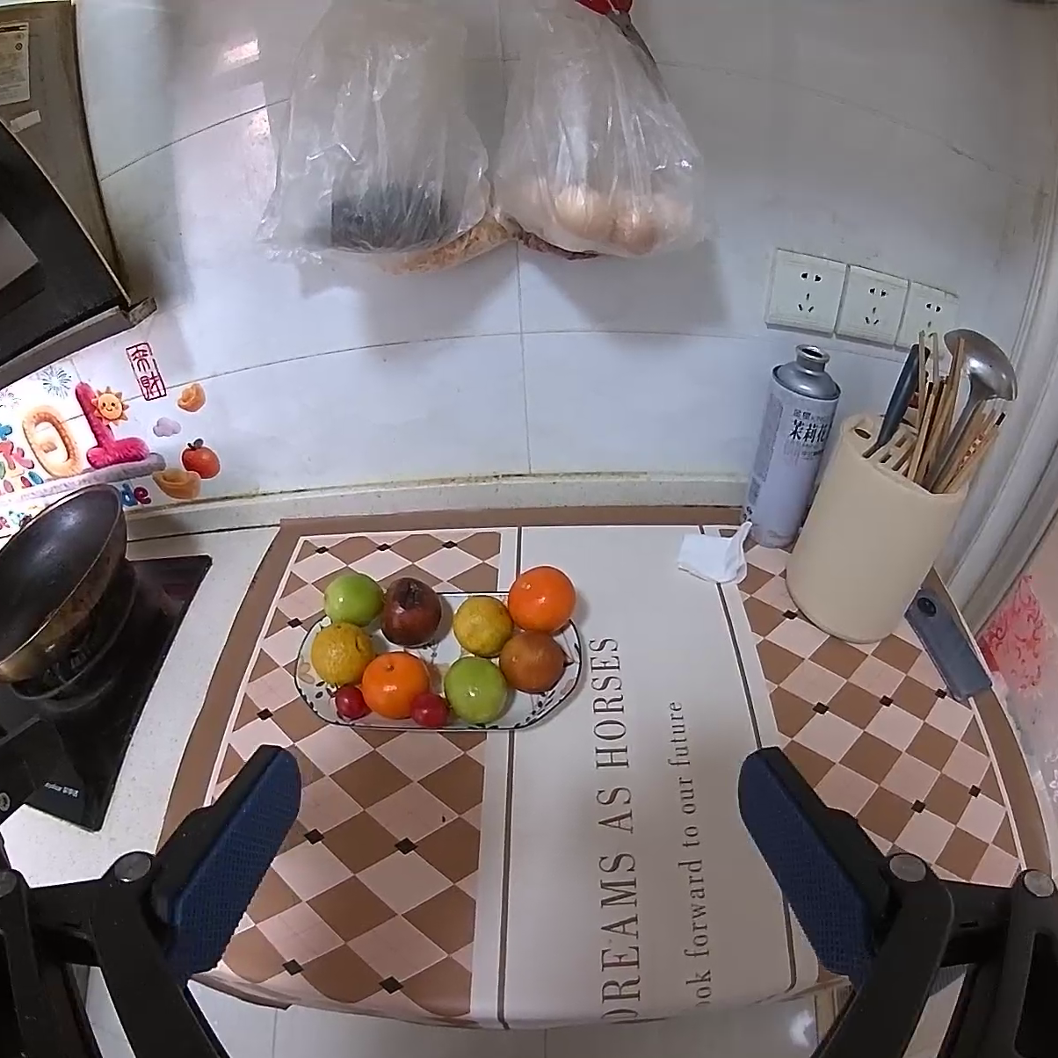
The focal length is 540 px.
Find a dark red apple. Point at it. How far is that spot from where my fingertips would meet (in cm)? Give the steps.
Where the fingertips would meet: pixel (521, 746), depth ≈ 12.9 cm
Dark red apple: pixel (411, 616), depth ≈ 49.8 cm
Ahead = object depth - fingertip depth = 49.8 - 12.9 = 36.9 cm
Right of the fingertips ≈ -9.9 cm
Down from the fingertips ≈ -1.8 cm
Straight-line distance = sqrt(ahead^2 + right^2 + down^2) = sqrt(36.9^2 + (-9.9)^2 + (-1.8)^2) = 38.2 cm
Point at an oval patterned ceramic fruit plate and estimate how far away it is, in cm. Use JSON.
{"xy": [523, 712], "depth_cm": 47.8}
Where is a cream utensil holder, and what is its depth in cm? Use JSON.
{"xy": [874, 533], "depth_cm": 42.4}
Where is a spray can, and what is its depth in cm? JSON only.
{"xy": [801, 406], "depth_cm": 48.1}
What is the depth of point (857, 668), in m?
0.492
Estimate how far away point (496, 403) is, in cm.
59.1
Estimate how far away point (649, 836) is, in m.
0.403
